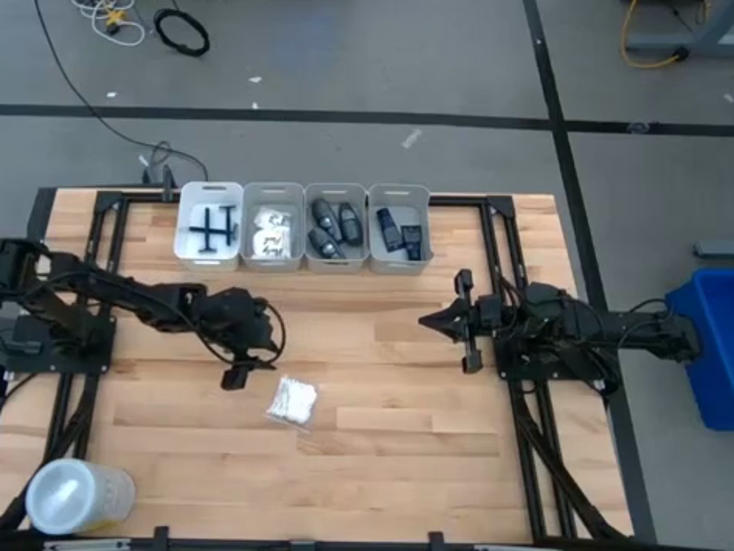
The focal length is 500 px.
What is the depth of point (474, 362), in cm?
82.6
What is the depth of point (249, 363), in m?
0.895
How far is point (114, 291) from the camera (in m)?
0.740
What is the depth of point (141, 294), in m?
0.776
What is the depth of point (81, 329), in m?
0.898
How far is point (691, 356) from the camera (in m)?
0.875
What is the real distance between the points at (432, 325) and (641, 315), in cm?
36.0
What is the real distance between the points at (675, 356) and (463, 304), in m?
0.396
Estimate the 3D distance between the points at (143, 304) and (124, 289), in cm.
3.8
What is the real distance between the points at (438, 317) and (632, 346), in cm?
37.7
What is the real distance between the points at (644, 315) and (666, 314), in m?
0.038
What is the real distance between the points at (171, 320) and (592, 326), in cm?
71.0
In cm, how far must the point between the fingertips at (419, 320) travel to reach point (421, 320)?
0.6
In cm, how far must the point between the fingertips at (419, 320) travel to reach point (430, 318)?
1.9
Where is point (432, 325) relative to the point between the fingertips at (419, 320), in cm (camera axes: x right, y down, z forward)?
1.9, 0.7, -1.3
